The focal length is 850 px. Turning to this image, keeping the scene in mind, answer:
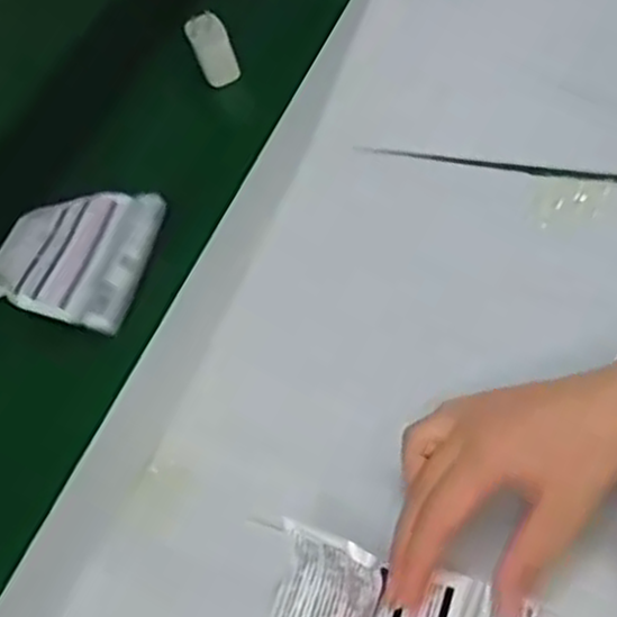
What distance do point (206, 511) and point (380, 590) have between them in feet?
0.362

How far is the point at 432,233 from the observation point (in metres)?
0.566

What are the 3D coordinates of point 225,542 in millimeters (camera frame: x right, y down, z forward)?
(-44, 124, 486)

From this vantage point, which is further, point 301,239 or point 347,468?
point 301,239

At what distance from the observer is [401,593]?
1.408ft

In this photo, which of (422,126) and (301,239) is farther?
(422,126)

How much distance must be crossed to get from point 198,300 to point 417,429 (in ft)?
0.668

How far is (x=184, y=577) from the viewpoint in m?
0.478

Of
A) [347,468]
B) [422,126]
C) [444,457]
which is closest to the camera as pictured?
[444,457]

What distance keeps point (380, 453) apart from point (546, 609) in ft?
0.395

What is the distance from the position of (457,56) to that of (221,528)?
0.548 meters

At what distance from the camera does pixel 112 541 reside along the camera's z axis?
0.483 meters

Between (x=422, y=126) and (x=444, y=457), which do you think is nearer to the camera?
(x=444, y=457)

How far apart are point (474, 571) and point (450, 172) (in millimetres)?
266

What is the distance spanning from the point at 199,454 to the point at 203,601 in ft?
0.260

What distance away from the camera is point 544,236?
54.5 centimetres

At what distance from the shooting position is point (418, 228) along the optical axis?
0.568 metres

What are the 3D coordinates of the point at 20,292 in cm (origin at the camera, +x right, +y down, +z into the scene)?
(-19.5, -1.3, 59.7)

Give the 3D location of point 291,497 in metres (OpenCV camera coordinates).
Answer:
(-0.008, 0.103, 0.494)

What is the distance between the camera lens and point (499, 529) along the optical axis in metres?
0.439

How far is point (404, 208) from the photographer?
572mm

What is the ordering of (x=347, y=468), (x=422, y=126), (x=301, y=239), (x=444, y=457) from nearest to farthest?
1. (x=444, y=457)
2. (x=347, y=468)
3. (x=301, y=239)
4. (x=422, y=126)

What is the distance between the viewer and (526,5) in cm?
76.6
